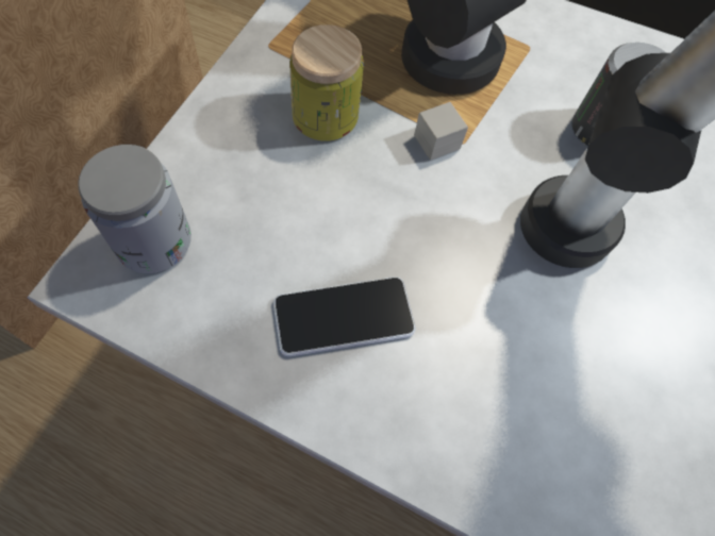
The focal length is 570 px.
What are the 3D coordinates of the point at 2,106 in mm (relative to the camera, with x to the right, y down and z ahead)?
(-570, -259, 881)

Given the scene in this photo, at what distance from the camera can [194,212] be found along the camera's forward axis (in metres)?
0.66

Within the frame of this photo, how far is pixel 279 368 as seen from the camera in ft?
1.92

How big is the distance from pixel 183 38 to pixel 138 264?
859 mm

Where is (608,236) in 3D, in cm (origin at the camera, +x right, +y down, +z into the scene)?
(26.8, -3.4, 64.0)

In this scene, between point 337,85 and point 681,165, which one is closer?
point 681,165

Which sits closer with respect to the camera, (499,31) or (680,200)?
(680,200)

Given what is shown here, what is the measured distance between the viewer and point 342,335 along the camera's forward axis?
0.60 m

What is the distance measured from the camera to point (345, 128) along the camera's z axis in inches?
27.61

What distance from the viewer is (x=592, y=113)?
69.9 centimetres

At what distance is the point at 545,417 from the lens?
58.5cm

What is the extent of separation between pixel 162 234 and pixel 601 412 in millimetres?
474

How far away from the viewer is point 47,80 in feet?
3.10

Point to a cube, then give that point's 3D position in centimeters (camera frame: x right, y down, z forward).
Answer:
(441, 131), at (9.6, -16.0, 67.9)

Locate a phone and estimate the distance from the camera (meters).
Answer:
(343,316), 0.608 meters

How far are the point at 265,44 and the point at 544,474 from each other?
2.071 feet

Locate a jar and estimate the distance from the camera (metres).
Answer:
[326,82], 0.625 metres

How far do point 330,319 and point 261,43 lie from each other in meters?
0.42

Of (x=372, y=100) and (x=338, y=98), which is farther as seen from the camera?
(x=372, y=100)

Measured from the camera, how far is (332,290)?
0.62 meters
